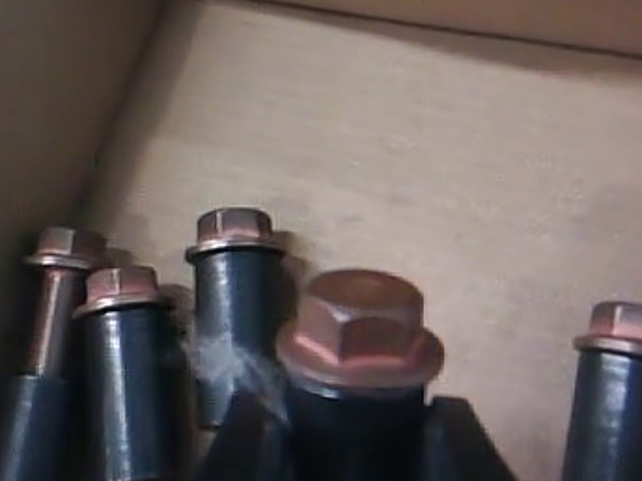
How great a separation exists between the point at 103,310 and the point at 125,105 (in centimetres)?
5.4

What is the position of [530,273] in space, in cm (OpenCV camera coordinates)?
(4.2, 0.6, 18.0)

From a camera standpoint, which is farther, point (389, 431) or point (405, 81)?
point (405, 81)

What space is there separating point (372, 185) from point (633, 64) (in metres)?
0.060

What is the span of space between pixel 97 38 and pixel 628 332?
0.127 metres

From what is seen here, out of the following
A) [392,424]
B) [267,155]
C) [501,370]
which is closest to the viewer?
[392,424]

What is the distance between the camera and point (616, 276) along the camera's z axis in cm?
17.5

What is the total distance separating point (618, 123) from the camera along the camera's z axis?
18.3 centimetres

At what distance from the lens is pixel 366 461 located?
0.112 m

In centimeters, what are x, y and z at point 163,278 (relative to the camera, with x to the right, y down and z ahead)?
(-3.4, 0.8, 20.2)

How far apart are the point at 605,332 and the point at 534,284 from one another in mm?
24

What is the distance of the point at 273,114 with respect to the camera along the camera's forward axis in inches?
8.12

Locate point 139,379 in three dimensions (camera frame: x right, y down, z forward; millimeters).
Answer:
(-36, 27, 183)

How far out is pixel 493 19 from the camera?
0.617 feet

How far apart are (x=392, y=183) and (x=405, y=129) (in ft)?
0.041

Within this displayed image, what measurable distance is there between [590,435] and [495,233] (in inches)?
1.84

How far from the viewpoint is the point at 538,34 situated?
18.9cm

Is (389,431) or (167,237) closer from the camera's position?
(389,431)

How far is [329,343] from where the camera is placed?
11.0 cm

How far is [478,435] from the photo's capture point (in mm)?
107

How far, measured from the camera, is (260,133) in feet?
0.676

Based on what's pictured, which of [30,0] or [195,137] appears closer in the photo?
[30,0]

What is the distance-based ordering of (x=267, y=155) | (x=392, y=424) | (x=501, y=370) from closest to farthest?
(x=392, y=424), (x=501, y=370), (x=267, y=155)
